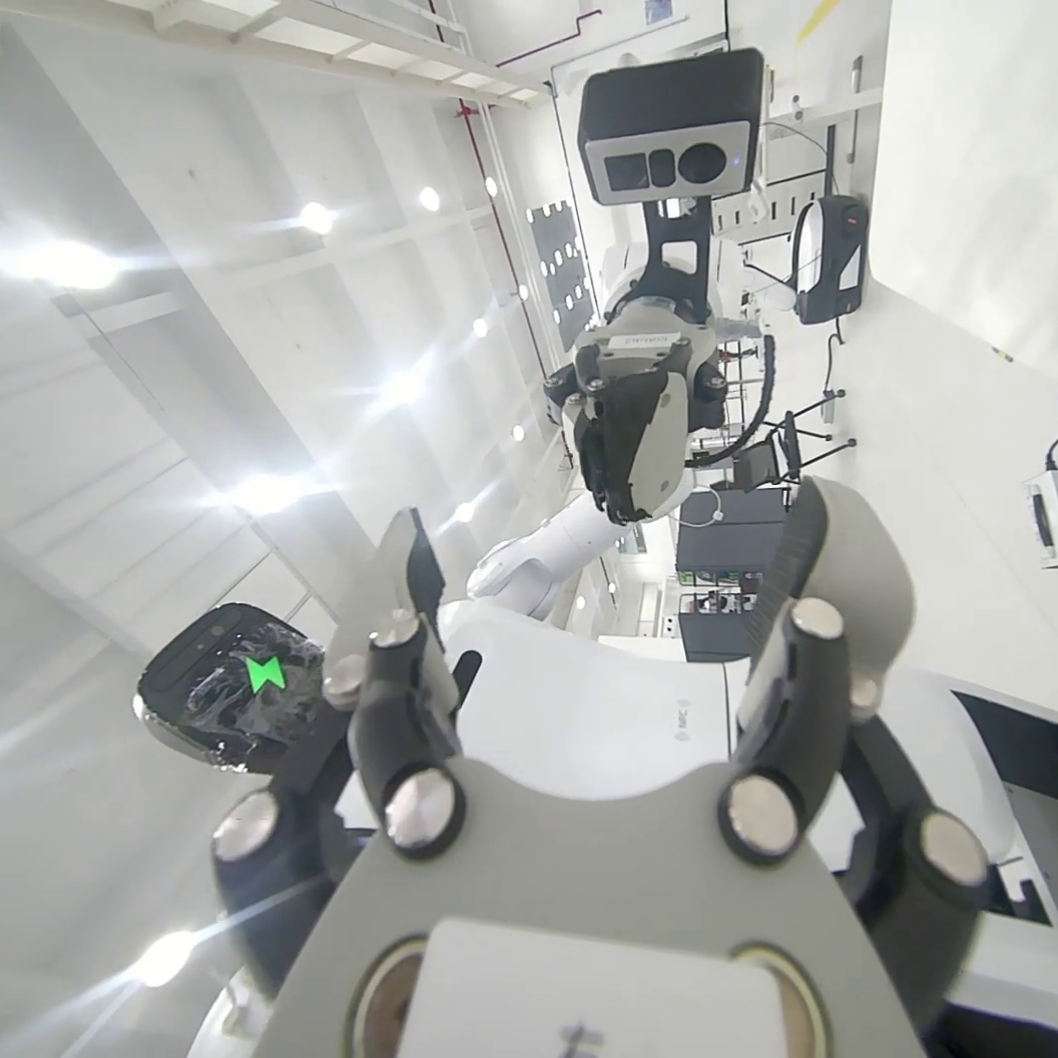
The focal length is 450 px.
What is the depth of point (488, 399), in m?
6.241
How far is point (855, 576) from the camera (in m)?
0.091
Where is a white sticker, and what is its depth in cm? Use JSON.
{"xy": [497, 990], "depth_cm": 4.9}
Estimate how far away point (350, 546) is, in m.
4.192
